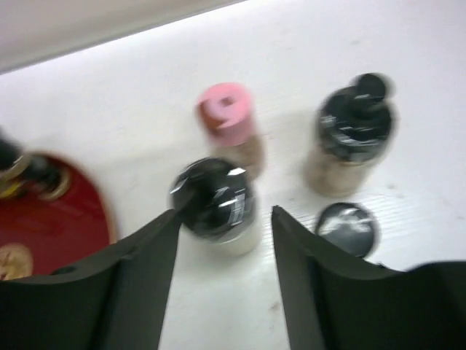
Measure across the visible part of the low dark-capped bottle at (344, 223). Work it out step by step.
Actual size ≈ 3.9 cm
Opposite edges: (323, 210), (376, 243)
Size in the image = √((376 − 323)² + (243 − 210)²) = 62 px
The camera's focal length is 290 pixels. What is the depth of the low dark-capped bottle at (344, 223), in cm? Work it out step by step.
Distance from the camera = focal length × actual size ÷ size in the image = 290 × 3.9 ÷ 62 = 18.2 cm
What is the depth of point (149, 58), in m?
0.427
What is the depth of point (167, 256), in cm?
12.7
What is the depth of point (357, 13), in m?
0.399
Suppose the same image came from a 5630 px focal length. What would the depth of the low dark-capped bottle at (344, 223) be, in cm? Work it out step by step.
Distance from the camera = focal length × actual size ÷ size in the image = 5630 × 3.9 ÷ 62 = 354.1 cm
